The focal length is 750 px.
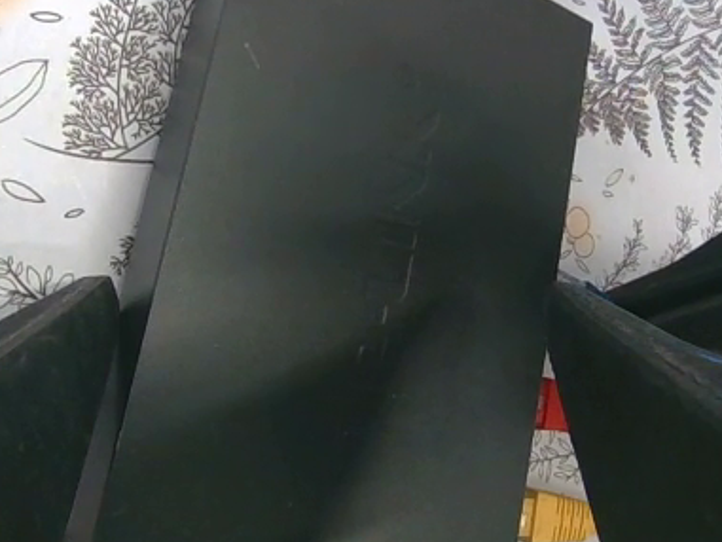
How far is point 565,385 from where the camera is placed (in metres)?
0.142

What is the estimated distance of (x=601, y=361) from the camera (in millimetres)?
123

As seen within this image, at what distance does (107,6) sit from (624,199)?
0.168 meters

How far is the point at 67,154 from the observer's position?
0.507ft

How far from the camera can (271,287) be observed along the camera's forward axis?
5.82 inches

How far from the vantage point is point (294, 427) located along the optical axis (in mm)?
151

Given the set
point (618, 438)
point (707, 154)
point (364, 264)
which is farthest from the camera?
point (707, 154)

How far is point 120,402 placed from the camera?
137 mm

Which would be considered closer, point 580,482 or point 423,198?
point 423,198

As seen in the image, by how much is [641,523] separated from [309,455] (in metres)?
0.067

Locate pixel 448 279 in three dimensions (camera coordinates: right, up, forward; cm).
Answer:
(2.0, -0.2, 17.1)

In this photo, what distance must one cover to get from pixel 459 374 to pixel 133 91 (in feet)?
0.318

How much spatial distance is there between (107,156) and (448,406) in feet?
0.308

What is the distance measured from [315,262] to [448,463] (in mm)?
56

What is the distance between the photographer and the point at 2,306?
0.492ft

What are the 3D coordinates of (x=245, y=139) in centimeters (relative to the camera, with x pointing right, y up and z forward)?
(-2.3, 2.6, 14.4)

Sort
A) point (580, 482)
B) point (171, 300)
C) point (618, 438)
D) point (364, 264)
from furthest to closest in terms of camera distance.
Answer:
point (580, 482) > point (364, 264) > point (171, 300) > point (618, 438)

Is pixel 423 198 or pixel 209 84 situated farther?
pixel 423 198

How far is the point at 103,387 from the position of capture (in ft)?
0.479

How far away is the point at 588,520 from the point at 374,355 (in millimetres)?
89

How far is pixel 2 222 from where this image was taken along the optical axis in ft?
0.489

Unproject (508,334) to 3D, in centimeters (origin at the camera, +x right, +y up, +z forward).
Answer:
(3.5, -1.5, 18.1)

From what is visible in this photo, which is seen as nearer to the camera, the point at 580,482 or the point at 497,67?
the point at 497,67
